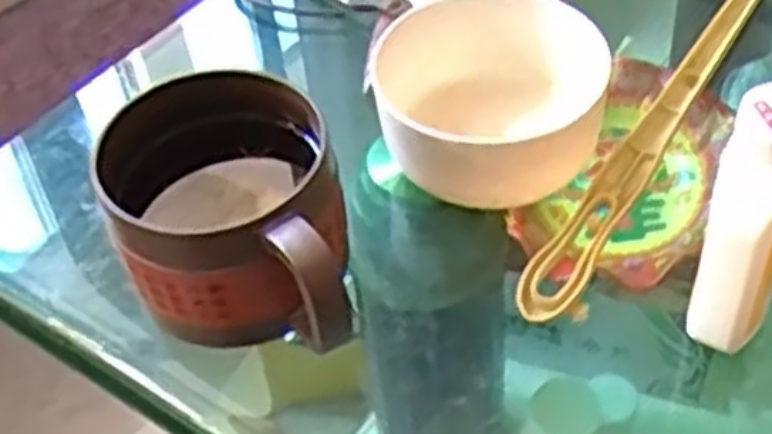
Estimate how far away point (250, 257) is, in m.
0.40
